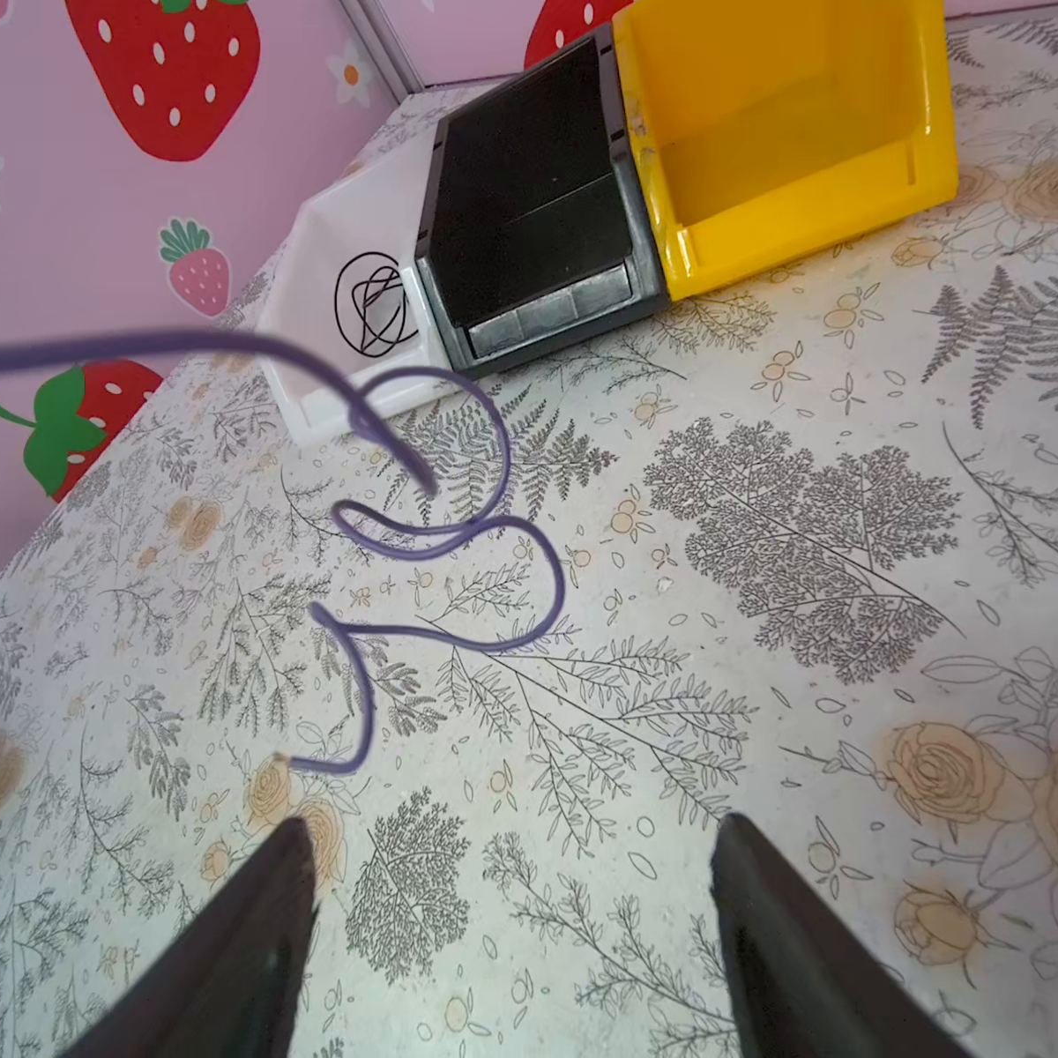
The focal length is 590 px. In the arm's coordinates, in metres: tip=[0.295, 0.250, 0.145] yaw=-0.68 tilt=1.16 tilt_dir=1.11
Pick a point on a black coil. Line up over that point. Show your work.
Black coil: pixel (378, 307)
Going straight down, the gripper lands at: (686, 920)
Gap right in the image ≈ -0.170 m
Gap up in the image ≈ 0.391 m
Image right, in the arm's axes = (cos(yaw), sin(yaw)) = (cos(-0.68), sin(-0.68)) = (0.778, -0.629)
Image up, in the arm's axes = (-sin(yaw), cos(yaw)) = (0.629, 0.778)
Move = gap right * image right + gap up * image up = -0.170 * (0.778, -0.629) + 0.391 * (0.629, 0.778) = (0.114, 0.411) m
Target = tip + move = (0.295, 0.250) + (0.114, 0.411) = (0.409, 0.661) m
Length of the move = sqrt(0.114^2 + 0.411^2) = 0.427 m
Already lined up (within 0.02 m)? 0.427 >= 0.02, so no
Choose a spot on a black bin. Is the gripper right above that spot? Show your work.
Black bin: pixel (528, 210)
Going straight down, the gripper lands at: (686, 920)
Gap right in the image ≈ -0.036 m
Gap up in the image ≈ 0.411 m
Image right, in the arm's axes = (cos(yaw), sin(yaw)) = (cos(-0.68), sin(-0.68)) = (0.778, -0.629)
Image up, in the arm's axes = (-sin(yaw), cos(yaw)) = (0.629, 0.778)
Move = gap right * image right + gap up * image up = -0.036 * (0.778, -0.629) + 0.411 * (0.629, 0.778) = (0.231, 0.342) m
Target = tip + move = (0.295, 0.250) + (0.231, 0.342) = (0.526, 0.592) m
Length of the move = sqrt(0.231^2 + 0.342^2) = 0.413 m
Lined up (within 0.02 m)? 0.413 >= 0.02, so no
